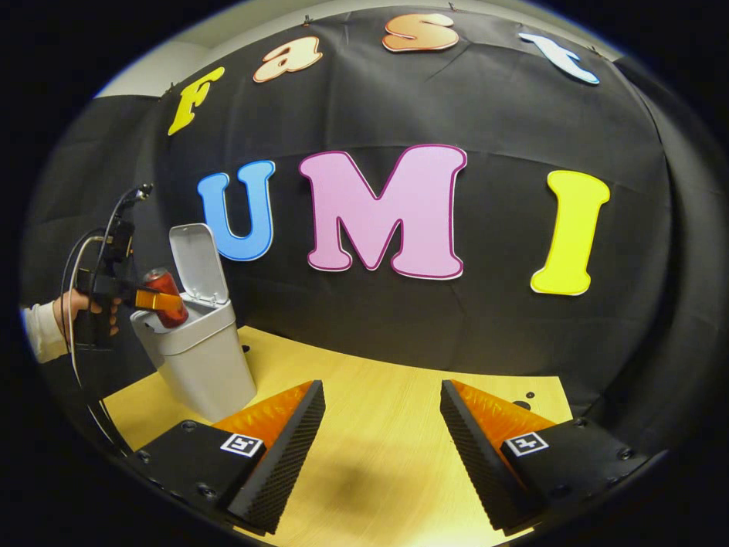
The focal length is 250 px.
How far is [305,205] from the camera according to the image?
22.21 inches

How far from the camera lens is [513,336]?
0.52 meters

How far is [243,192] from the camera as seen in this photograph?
0.60 m

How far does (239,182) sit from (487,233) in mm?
652

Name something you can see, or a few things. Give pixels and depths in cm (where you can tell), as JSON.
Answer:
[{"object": "bin", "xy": [203, 350], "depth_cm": 41.2}, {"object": "light wooden table", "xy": [388, 382], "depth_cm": 61.6}, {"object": "can", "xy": [171, 316]}, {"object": "cable", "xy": [72, 344]}]

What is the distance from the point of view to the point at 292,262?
641 mm

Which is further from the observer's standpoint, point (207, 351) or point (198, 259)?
point (198, 259)

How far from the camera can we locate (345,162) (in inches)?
19.48

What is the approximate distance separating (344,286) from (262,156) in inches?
17.82

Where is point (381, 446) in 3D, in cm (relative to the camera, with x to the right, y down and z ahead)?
(2.8, 41.5, 40.4)

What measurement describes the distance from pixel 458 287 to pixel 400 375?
1.102ft

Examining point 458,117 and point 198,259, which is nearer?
point 458,117

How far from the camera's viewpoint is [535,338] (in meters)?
0.50

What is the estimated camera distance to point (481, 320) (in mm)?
534

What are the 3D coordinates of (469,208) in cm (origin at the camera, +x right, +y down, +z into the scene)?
(21.1, -15.2, 45.2)

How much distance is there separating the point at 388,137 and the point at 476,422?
1.797ft

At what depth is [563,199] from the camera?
0.37 m

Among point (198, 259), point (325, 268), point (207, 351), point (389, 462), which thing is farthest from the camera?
point (325, 268)
